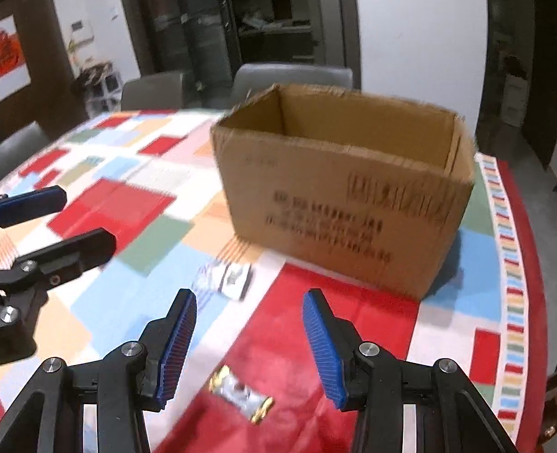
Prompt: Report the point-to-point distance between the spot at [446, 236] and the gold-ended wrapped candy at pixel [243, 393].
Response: Roughly 20.7 centimetres in a straight line.

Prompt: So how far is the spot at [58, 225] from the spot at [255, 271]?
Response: They're about 40.8 centimetres apart.

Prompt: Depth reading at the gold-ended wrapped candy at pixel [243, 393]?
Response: Somewhere near 20.5 centimetres.

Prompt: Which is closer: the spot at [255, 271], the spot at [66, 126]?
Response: The spot at [255, 271] is nearer the lens.

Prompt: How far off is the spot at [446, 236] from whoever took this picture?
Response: 19.5 centimetres.

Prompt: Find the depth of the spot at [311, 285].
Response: About 29.5 centimetres.

